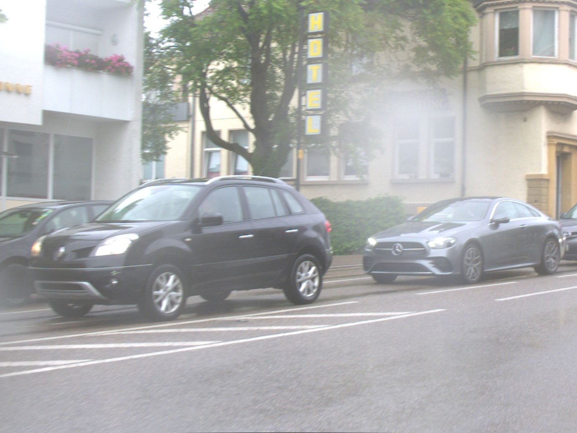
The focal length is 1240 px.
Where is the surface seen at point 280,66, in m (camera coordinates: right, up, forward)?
(-0.23, 4.55, 37.78)

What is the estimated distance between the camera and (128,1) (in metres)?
33.1

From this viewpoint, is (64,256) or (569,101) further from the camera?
(569,101)

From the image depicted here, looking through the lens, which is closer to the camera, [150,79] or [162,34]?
[150,79]

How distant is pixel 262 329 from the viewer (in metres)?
12.8

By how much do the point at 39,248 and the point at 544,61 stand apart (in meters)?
26.6

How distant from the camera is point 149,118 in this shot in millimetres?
32926

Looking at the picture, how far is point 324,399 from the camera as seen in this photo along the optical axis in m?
8.70

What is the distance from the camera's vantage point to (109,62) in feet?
104

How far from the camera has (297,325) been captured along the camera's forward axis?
1341cm

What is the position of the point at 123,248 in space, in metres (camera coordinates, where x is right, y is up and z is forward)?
(-1.86, -0.36, 13.93)

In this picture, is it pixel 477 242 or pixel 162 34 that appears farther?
pixel 162 34

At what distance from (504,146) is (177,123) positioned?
10.5 metres

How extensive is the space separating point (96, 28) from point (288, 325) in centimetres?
2160

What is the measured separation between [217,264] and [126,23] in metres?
19.9

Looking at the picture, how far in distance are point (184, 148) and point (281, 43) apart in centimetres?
1256

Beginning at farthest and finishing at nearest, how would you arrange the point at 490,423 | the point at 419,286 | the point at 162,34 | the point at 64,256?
the point at 162,34, the point at 419,286, the point at 64,256, the point at 490,423

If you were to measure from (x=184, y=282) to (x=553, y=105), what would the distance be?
25962 mm

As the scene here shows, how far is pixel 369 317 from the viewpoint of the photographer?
1426cm

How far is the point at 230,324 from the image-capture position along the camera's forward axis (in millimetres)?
13563

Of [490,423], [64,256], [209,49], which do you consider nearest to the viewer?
[490,423]

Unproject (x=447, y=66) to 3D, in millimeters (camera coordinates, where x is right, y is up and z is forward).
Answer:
(4845, 4516, 37632)

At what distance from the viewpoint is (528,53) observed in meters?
38.3
